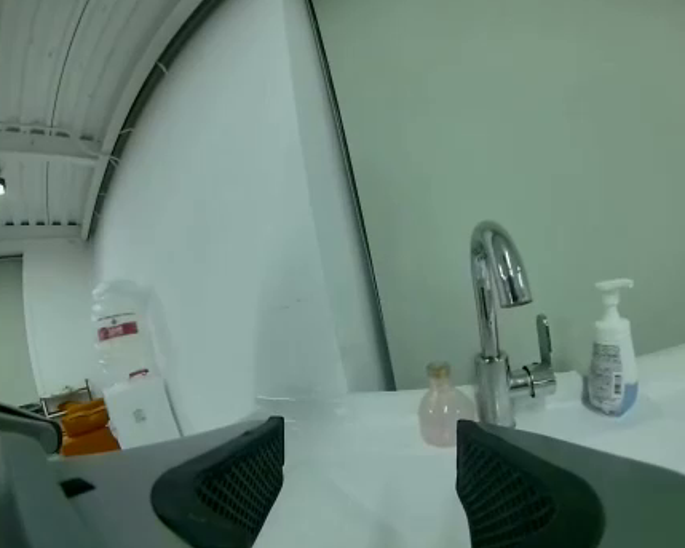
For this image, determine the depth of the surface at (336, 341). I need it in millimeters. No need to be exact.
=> The surface at (336, 341) lies at roughly 446 millimetres from the camera.
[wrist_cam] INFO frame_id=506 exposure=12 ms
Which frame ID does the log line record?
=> Frame 506
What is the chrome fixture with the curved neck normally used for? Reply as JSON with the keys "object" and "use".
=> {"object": "faucet", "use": "dispensing water for washing"}
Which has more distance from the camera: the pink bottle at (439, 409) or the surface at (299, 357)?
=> Between the surface at (299, 357) and the pink bottle at (439, 409), the one lying at greater depth is the surface at (299, 357).
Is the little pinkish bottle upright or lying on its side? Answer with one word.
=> Upright
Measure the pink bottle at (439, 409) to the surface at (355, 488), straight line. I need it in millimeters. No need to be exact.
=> distance from the pink bottle at (439, 409) to the surface at (355, 488) is roughly 156 millimetres
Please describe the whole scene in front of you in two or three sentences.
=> My two dark gripper fingers reach in over a white surface, where a chrome faucet stands with a small pinkish bottle and a white pump bottle on either side. Behind them are a pale greenish panel and a white wall. Off to the left there are some orange items, a white box and something in clear plastic wrapping, under a white ribbed ceiling.
